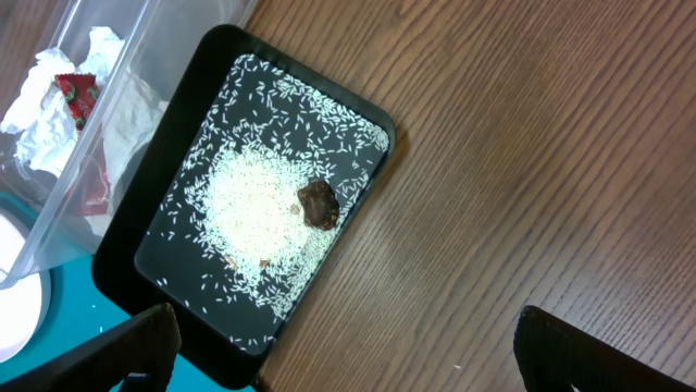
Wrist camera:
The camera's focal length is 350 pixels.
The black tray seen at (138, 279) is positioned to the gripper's left.
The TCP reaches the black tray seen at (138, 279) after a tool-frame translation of 21.2 cm left, 15.6 cm down and 21.6 cm forward.
